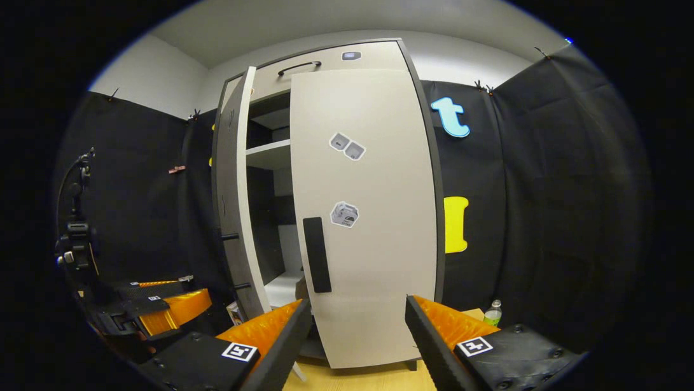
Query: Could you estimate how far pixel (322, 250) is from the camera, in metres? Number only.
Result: 0.343
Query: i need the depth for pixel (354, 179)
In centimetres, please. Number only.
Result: 35.5
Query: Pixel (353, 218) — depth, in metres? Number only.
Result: 0.352
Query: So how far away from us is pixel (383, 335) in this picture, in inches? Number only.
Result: 13.6
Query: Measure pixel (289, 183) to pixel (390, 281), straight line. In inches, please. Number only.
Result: 21.3
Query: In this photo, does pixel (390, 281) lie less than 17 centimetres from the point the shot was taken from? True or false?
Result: false
